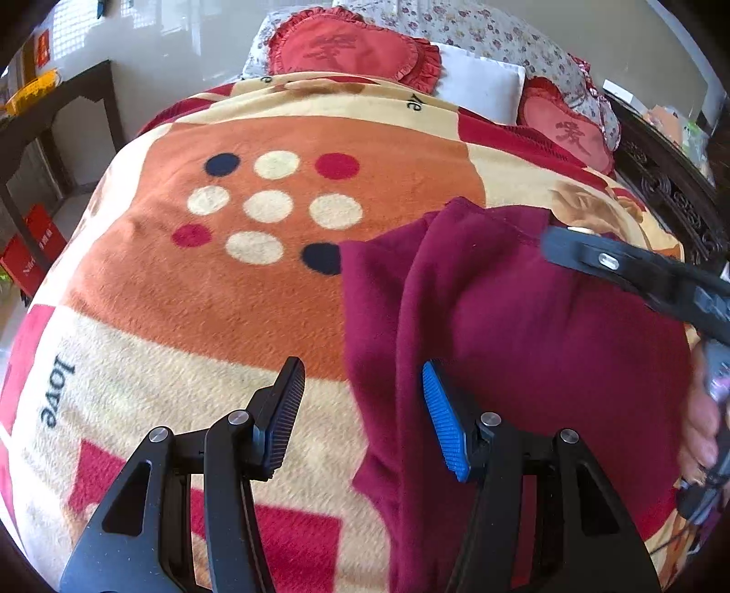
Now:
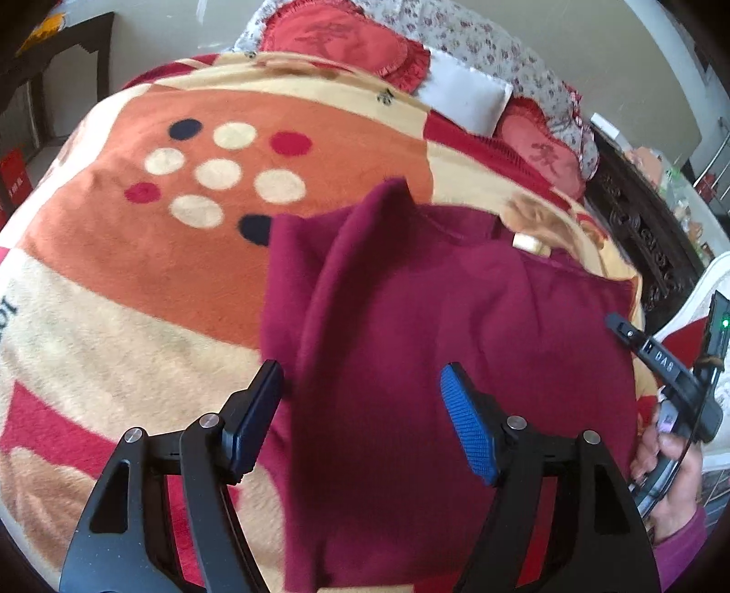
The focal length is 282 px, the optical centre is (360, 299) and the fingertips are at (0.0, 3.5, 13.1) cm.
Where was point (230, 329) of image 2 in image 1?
[313, 364]
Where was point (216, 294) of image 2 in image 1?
[292, 331]
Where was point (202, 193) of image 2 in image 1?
[255, 228]
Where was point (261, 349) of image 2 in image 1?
[349, 379]
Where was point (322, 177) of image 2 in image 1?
[375, 196]
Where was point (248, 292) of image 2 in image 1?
[325, 324]
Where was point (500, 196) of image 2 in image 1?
[545, 189]
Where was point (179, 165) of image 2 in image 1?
[225, 202]
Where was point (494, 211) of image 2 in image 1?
[545, 207]
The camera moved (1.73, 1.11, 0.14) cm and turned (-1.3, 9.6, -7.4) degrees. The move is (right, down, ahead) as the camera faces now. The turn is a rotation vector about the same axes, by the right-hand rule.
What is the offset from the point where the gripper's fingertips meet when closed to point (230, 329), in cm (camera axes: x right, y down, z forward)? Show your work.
Match in image 1: (313, 364)
Lens distortion: too large to triangulate
Depth ≈ 14.9 cm
Right of the camera ≈ -7.5 cm
Down from the camera ≈ 1.7 cm
From the fingertips = (right, down, depth) − fingertips = (-7.5, 1.7, 14.9) − (0.0, 3.5, 13.1) = (-7.5, -1.8, 1.8) cm
Between the fingers? no
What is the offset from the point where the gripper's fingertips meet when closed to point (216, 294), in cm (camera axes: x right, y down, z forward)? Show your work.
Match in image 1: (292, 331)
Lens distortion: too large to triangulate
Depth ≈ 15.4 cm
Right of the camera ≈ -8.7 cm
Down from the camera ≈ -0.3 cm
From the fingertips = (right, down, depth) − fingertips = (-8.7, -0.3, 15.4) − (0.0, 3.5, 13.1) = (-8.7, -3.8, 2.3) cm
Between the fingers? no
